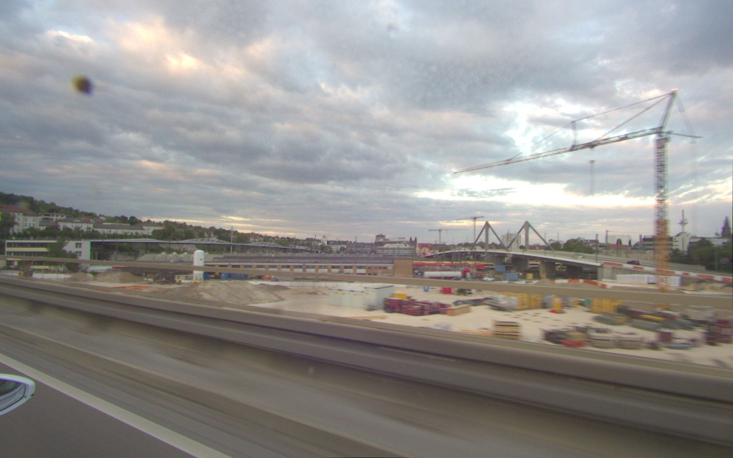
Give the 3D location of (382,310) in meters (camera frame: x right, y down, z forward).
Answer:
(2.55, 11.59, 61.03)

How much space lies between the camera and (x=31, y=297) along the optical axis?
658 centimetres

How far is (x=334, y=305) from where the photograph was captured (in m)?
65.3

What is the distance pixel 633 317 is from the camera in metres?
47.0

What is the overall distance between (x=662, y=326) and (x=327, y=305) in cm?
4608

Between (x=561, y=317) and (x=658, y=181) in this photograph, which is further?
(x=658, y=181)

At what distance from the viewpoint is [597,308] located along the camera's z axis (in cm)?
5305

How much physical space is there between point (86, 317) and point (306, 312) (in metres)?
53.7

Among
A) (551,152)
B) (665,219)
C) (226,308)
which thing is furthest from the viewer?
(551,152)

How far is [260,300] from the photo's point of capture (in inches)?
2601

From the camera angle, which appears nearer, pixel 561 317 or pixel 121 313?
pixel 121 313

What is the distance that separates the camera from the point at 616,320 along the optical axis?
1752 inches

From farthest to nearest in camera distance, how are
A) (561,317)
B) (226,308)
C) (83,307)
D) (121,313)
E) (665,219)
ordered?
(665,219)
(226,308)
(561,317)
(83,307)
(121,313)

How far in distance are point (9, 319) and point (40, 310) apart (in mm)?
606

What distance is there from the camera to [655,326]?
136ft

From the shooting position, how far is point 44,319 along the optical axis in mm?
6291

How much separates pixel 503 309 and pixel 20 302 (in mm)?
54027

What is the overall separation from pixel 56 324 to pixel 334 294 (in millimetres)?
60652

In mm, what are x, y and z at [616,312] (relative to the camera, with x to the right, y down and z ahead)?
(34780, 10167, 52212)

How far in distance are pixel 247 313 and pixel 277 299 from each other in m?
17.8

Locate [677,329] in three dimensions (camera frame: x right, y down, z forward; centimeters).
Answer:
(3521, 1025, 4249)

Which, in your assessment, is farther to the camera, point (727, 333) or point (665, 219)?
point (665, 219)

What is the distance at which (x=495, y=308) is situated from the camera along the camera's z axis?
179 feet
